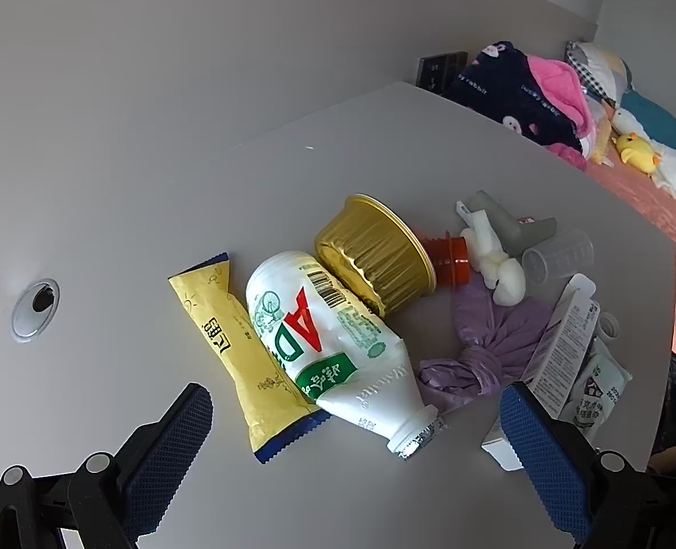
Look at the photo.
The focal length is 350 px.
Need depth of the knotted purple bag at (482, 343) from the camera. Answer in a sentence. The depth of the knotted purple bag at (482, 343) is 20.5 centimeters.
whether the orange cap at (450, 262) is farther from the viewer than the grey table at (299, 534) yep
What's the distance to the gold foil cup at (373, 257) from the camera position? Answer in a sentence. Measured from the camera, the gold foil cup at (373, 257) is 18.9 centimeters away.
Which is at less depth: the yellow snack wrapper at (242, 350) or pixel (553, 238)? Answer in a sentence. Of the yellow snack wrapper at (242, 350) and pixel (553, 238), the one in front from the camera's view is the yellow snack wrapper at (242, 350).
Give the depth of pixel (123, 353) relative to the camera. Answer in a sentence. Pixel (123, 353) has a depth from the camera of 20.7 centimeters.
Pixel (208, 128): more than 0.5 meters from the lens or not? nope
